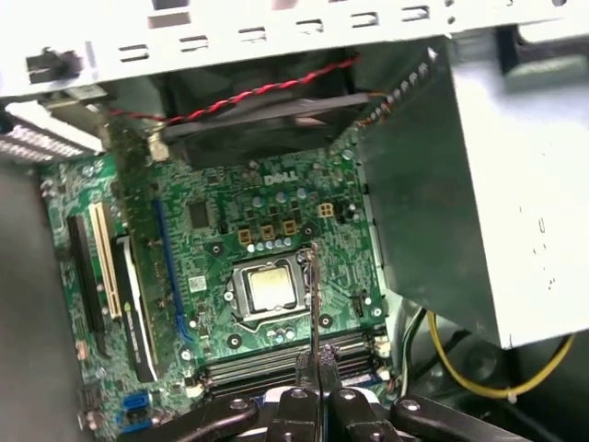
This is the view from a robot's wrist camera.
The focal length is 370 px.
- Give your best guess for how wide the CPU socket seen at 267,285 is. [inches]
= 2.4
